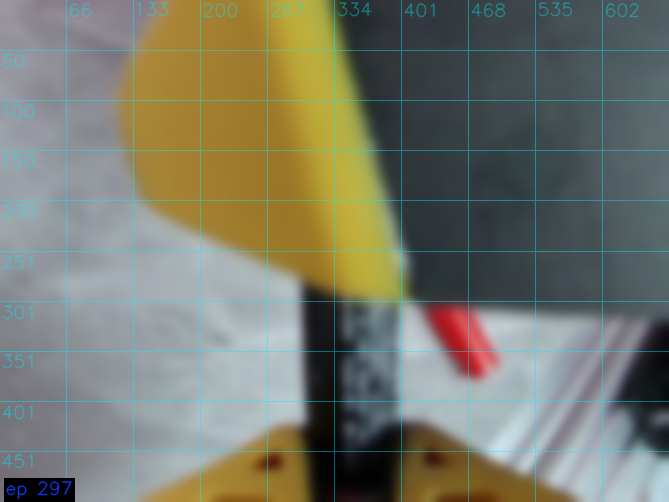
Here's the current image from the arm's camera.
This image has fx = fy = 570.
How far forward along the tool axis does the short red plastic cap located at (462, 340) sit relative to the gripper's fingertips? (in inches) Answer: 5in.
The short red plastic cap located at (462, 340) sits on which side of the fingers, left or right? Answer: Right.
